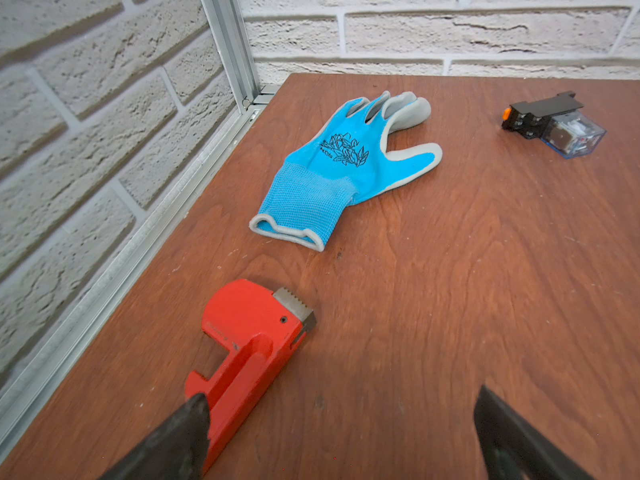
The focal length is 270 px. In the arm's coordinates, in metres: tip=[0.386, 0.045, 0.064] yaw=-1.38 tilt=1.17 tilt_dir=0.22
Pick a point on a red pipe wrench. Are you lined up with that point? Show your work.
Red pipe wrench: at (248, 333)
Going straight down, the gripper lands at: (354, 426)
Gap right in the image ≈ -0.056 m
Gap up in the image ≈ 0.039 m
Image right, in the arm's axes = (cos(yaw), sin(yaw)) = (cos(-1.38), sin(-1.38)) = (0.190, -0.982)
Image up, in the arm's axes = (-sin(yaw), cos(yaw)) = (0.982, 0.190)
Move = gap right * image right + gap up * image up = -0.056 * (0.190, -0.982) + 0.039 * (0.982, 0.190) = (0.028, 0.062) m
Goal = tip + move = (0.386, 0.045) + (0.028, 0.062) = (0.414, 0.107) m
Distance to move = sqrt(0.028^2 + 0.062^2) = 0.068 m
Lined up (within 0.02 m)? 0.068 >= 0.02, so no
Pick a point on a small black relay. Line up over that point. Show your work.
Small black relay: at (556, 124)
Going straight down, the gripper lands at: (354, 426)
Gap right in the image ≈ 0.199 m
Gap up in the image ≈ 0.221 m
Image right, in the arm's axes = (cos(yaw), sin(yaw)) = (cos(-1.38), sin(-1.38)) = (0.190, -0.982)
Image up, in the arm's axes = (-sin(yaw), cos(yaw)) = (0.982, 0.190)
Move = gap right * image right + gap up * image up = 0.199 * (0.190, -0.982) + 0.221 * (0.982, 0.190) = (0.255, -0.153) m
Goal = tip + move = (0.386, 0.045) + (0.255, -0.153) = (0.641, -0.108) m
Distance to move = sqrt(0.255^2 + (-0.153)^2) = 0.297 m
Lined up before the move (within 0.02 m)? 0.297 >= 0.02, so no
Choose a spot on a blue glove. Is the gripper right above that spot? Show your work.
Blue glove: at (341, 174)
Going straight down, the gripper lands at: (354, 426)
Gap right in the image ≈ -0.005 m
Gap up in the image ≈ 0.178 m
Image right, in the arm's axes = (cos(yaw), sin(yaw)) = (cos(-1.38), sin(-1.38)) = (0.190, -0.982)
Image up, in the arm's axes = (-sin(yaw), cos(yaw)) = (0.982, 0.190)
Move = gap right * image right + gap up * image up = -0.005 * (0.190, -0.982) + 0.178 * (0.982, 0.190) = (0.174, 0.039) m
Goal = tip + move = (0.386, 0.045) + (0.174, 0.039) = (0.560, 0.084) m
Distance to move = sqrt(0.174^2 + 0.039^2) = 0.178 m
Lined up (within 0.02 m)? 0.178 >= 0.02, so no
